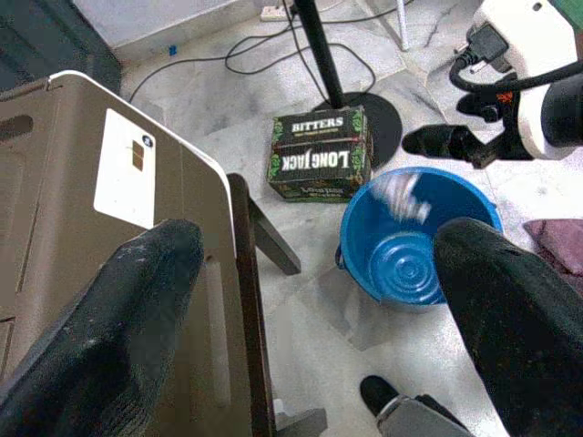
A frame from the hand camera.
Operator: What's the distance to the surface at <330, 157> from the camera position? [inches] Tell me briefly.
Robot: It's about 33.0 inches away.
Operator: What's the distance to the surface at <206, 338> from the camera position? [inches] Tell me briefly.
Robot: It's about 12.2 inches away.
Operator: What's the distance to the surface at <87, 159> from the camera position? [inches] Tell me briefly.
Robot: It's about 10.2 inches away.
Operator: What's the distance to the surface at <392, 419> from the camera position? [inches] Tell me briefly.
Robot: It's about 17.6 inches away.
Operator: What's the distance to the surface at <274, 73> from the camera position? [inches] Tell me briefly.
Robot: It's about 45.9 inches away.
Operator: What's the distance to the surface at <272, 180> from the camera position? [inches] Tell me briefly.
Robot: It's about 34.3 inches away.
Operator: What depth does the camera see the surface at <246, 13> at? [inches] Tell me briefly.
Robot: Roughly 50.7 inches from the viewpoint.
